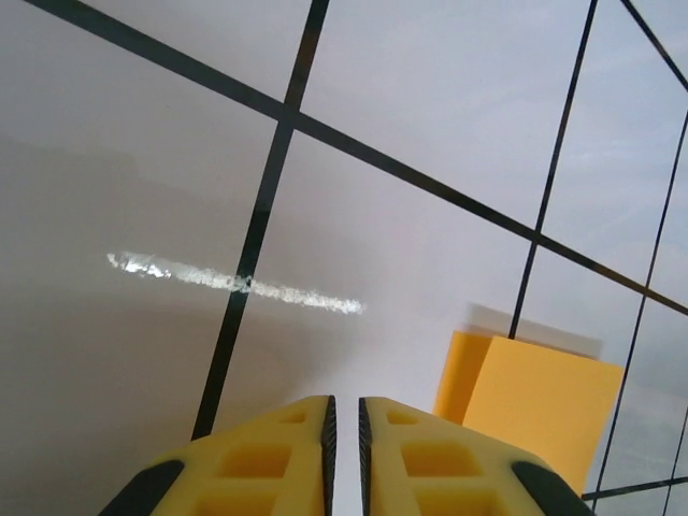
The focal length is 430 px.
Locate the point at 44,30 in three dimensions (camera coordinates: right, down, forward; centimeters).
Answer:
(-4.7, -3.7, 6.7)

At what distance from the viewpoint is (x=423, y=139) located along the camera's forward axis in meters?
0.11

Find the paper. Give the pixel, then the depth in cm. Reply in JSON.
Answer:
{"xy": [539, 401], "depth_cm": 15.4}

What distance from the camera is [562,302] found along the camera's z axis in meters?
0.16

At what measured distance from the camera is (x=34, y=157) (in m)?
0.07

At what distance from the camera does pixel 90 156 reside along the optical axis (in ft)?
0.24

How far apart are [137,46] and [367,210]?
5.9 centimetres

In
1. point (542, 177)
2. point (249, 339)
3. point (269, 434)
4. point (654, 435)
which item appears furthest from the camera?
point (654, 435)

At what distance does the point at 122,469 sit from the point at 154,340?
1.01 inches

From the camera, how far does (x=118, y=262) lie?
0.251 feet

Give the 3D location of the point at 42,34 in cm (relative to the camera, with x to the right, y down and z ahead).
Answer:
(-4.8, -3.6, 6.7)

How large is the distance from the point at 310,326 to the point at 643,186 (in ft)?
0.57

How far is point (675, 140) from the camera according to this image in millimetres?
202

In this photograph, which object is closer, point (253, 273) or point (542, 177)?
point (253, 273)

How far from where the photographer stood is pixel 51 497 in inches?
2.95

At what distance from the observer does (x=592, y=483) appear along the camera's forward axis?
197 mm

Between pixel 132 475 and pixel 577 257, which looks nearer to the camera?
pixel 132 475

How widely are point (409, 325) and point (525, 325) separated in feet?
0.18
